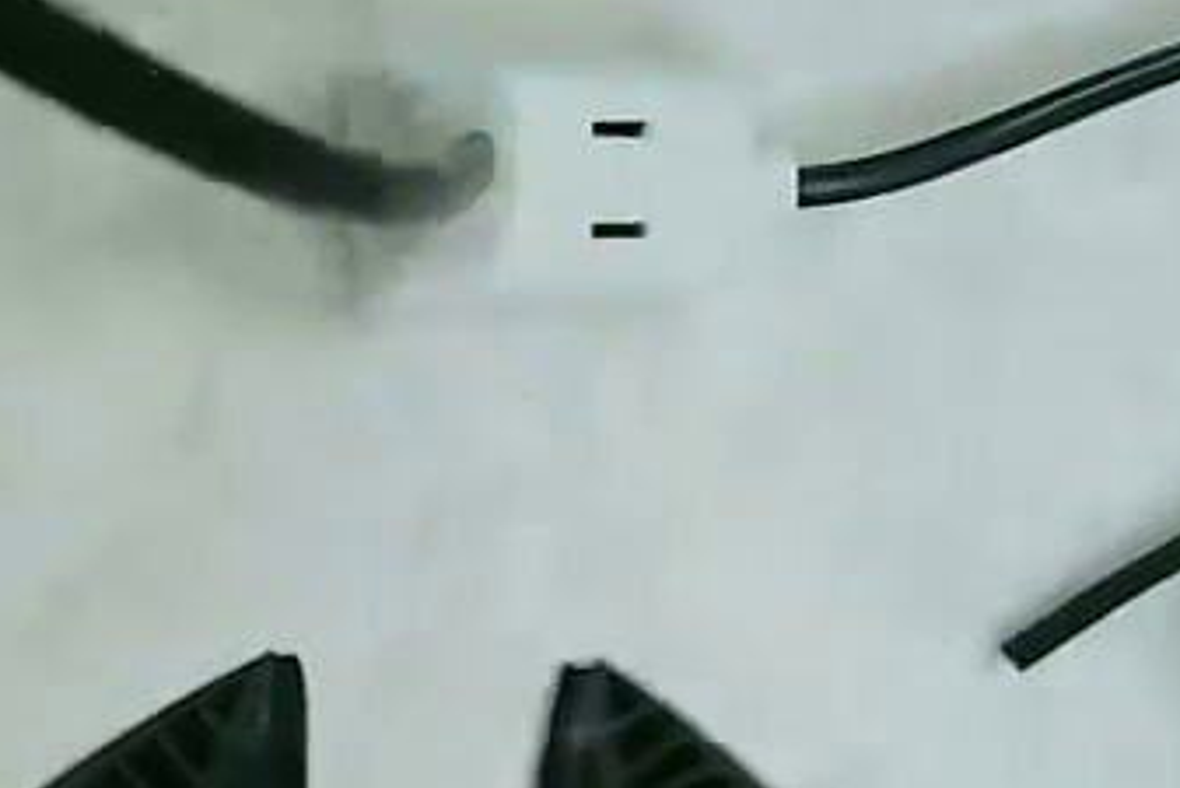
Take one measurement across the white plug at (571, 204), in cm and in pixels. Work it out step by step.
Actual size ≈ 2.8 cm
Opposite edges: (568, 66), (574, 294)
Size in the image = √((574 − 568)² + (294 − 66)²) = 228 px
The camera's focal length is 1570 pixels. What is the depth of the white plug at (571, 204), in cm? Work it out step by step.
Distance = focal length × actual size / size in the image = 1570 × 2.8 / 228 = 19.3 cm
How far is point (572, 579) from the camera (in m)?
0.21
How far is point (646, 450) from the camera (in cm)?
21.1
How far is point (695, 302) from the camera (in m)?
0.21
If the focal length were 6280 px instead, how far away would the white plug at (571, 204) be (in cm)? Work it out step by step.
Distance = focal length × actual size / size in the image = 6280 × 2.8 / 228 = 77.1 cm
